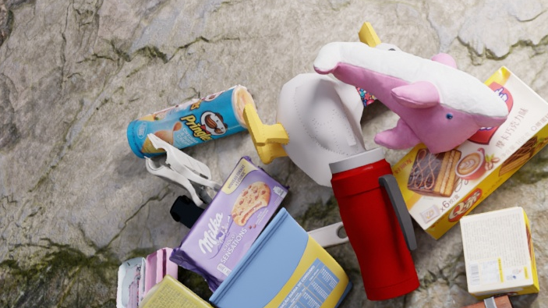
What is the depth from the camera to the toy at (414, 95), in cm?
96.0
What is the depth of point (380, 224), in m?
0.935
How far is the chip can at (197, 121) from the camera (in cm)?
123.4
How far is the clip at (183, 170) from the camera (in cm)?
118.3
